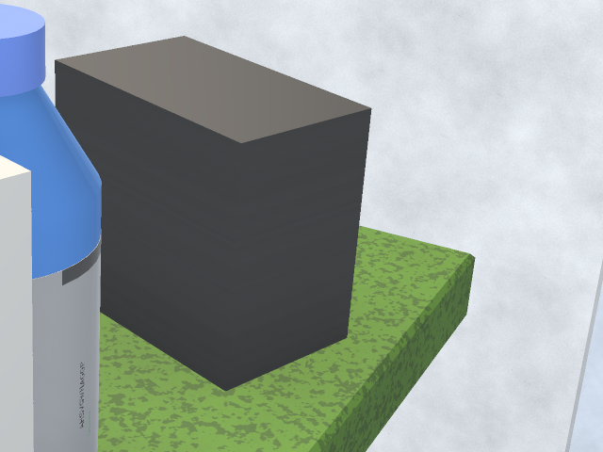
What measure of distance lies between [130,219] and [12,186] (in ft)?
0.584

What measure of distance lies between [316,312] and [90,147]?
89 mm

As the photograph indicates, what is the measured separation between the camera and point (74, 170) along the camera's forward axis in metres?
0.291

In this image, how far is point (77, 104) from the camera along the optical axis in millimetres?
409

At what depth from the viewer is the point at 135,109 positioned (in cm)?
38.8

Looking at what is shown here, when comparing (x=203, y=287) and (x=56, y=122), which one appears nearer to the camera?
(x=56, y=122)

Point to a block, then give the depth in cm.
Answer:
(220,202), 37.0 cm

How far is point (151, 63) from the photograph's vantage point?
1.365 ft

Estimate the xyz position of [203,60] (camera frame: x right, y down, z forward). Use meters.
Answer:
(-0.032, -0.055, 0.423)

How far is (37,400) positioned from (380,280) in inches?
7.63

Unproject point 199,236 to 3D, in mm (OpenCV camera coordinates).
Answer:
(-30, 3, 381)

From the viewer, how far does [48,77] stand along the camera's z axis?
2.979 feet

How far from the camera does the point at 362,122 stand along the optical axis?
1.286 ft

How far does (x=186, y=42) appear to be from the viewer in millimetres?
440

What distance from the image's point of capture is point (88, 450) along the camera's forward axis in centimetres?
32.0

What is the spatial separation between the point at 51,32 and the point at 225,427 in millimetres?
577

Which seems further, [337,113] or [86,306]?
[337,113]

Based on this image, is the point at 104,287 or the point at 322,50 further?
the point at 322,50
